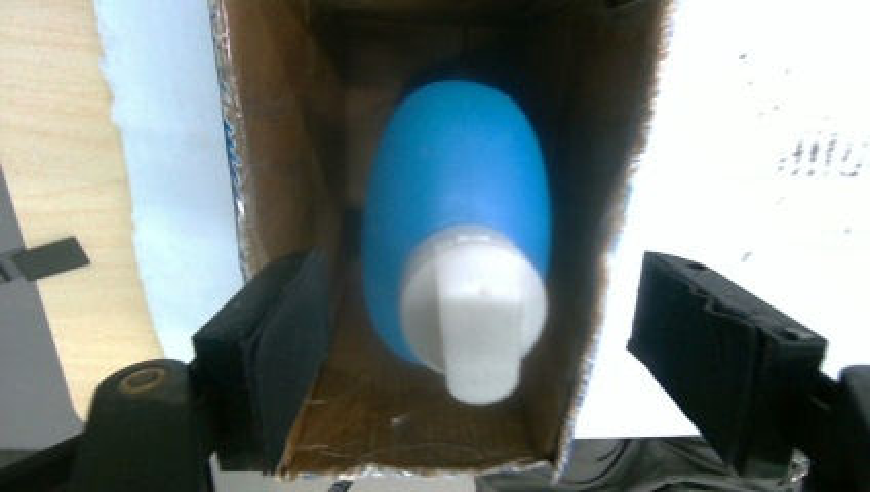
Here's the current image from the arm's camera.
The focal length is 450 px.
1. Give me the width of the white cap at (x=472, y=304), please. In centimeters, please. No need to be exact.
3 centimeters wide.
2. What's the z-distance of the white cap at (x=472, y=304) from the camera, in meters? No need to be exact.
Estimated at 0.09 meters.
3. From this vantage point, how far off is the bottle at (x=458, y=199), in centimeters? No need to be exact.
Roughly 11 centimeters.
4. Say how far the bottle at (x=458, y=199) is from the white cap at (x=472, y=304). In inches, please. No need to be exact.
Estimated: 1 inch.
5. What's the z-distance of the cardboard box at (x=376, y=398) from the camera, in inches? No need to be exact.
Somewhere near 7 inches.
